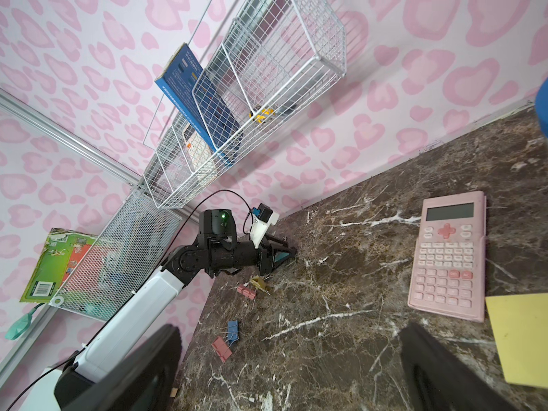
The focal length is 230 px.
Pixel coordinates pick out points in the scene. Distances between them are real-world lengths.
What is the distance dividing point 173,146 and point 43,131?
18.12 inches

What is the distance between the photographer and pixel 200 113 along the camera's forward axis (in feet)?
1.28

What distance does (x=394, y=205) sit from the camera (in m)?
0.42

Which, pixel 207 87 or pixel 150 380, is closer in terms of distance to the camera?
pixel 150 380

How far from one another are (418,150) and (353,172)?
0.497 ft

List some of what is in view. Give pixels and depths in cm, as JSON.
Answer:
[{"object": "blue clip", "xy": [233, 327], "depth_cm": 61.2}, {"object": "pink clip", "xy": [221, 348], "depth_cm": 57.2}, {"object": "pink calculator", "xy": [448, 256], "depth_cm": 29.1}]

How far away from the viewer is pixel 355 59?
38.9 cm

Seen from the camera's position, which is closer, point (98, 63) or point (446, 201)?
point (446, 201)

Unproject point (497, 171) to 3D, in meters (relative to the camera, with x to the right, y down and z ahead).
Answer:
(0.320, -0.046, 0.310)

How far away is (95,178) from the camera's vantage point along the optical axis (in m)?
0.80

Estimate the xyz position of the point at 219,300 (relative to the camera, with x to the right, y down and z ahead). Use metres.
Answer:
(-0.182, 0.299, 0.784)

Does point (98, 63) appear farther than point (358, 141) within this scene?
Yes

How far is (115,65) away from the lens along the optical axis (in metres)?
0.55

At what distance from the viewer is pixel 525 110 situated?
32.2 centimetres

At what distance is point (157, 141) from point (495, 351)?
2.630 feet

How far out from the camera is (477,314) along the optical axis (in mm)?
240

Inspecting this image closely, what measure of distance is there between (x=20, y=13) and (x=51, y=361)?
2.538 feet

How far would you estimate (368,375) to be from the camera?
1.021 feet
